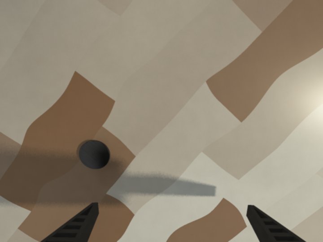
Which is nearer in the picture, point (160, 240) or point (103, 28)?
point (103, 28)

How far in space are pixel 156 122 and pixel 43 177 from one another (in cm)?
8.8

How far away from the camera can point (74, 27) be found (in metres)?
0.110

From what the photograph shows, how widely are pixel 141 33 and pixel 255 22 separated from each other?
6.5 centimetres

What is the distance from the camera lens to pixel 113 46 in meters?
0.112

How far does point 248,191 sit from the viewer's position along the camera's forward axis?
0.453 ft

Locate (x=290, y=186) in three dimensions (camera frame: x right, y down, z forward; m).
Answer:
(0.091, 0.046, 0.137)

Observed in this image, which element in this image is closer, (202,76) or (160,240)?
(202,76)

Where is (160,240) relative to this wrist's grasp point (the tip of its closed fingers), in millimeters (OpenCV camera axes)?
(-8, 36, 27)

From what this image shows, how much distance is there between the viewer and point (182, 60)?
115mm

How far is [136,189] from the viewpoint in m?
0.137

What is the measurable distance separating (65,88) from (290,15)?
13.7cm

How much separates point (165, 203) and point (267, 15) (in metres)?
0.135

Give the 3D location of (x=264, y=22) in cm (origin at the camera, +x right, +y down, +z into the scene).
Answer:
(5.8, -5.6, 10.9)

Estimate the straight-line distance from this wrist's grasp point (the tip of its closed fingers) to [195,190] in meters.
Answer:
0.024

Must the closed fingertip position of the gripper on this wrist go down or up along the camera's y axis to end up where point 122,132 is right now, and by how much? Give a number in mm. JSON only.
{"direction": "up", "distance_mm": 48}

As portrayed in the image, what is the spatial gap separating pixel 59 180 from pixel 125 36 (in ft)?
0.346

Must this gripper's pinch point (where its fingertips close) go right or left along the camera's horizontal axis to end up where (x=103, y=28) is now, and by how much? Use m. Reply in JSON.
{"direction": "left", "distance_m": 0.040}

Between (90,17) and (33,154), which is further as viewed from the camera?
(33,154)

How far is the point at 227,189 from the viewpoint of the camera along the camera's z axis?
0.451ft

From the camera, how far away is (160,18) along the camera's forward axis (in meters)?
0.109

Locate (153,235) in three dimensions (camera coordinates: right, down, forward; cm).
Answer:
(-0.6, 8.7, 14.8)

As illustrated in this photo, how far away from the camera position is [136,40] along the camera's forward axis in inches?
4.40

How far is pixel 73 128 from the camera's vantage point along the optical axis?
0.125 m

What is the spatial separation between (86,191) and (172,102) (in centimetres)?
8.8
